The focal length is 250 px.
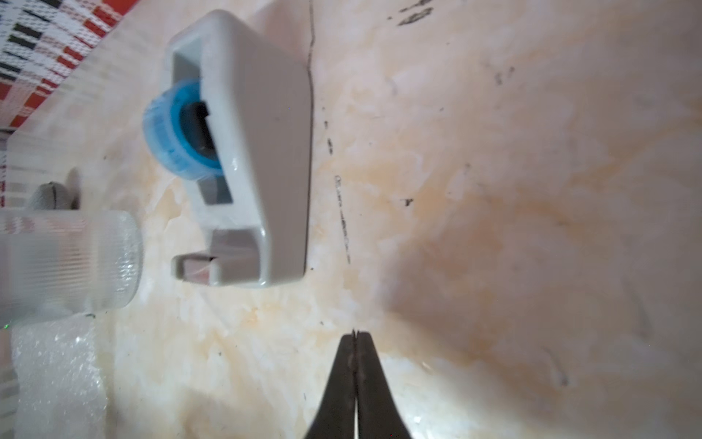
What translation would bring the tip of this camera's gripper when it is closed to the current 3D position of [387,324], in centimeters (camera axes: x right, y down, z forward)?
(1.6, -0.5, 1.7)

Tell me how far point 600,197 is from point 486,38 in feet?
0.230

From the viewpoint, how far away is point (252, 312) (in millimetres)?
152

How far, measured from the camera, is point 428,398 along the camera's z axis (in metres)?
0.103

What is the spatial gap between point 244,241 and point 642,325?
14.6cm

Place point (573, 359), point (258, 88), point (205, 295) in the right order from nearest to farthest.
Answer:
point (573, 359), point (258, 88), point (205, 295)

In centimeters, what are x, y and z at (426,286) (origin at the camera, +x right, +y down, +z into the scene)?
(3.2, 2.8, 10.6)

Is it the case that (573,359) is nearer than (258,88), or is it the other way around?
(573,359)

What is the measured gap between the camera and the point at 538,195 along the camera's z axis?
0.293 ft

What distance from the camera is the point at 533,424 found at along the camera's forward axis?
8.6cm

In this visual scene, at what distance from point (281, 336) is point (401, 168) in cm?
10.9

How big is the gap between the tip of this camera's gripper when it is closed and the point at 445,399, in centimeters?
4.2

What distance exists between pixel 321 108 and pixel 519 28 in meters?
0.091

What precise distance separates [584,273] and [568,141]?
0.043 meters

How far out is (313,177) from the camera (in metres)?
0.135

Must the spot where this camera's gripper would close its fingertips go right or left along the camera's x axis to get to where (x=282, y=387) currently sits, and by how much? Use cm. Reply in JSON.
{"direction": "left", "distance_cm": 4.0}

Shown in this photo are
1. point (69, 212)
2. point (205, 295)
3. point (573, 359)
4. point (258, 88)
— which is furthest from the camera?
point (69, 212)

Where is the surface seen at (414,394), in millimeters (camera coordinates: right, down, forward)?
(27, 71, 105)

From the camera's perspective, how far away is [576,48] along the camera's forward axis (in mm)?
87

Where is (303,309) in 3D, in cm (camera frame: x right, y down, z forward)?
(-2.6, 4.7, 13.4)

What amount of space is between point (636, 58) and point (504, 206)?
5.8cm

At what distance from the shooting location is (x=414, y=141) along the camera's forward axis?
0.365 ft

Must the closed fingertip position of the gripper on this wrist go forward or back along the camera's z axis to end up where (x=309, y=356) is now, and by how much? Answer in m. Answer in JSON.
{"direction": "forward", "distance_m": 0.036}

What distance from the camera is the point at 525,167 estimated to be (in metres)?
0.092

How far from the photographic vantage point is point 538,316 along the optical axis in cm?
8.7

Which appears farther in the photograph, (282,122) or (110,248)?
(110,248)
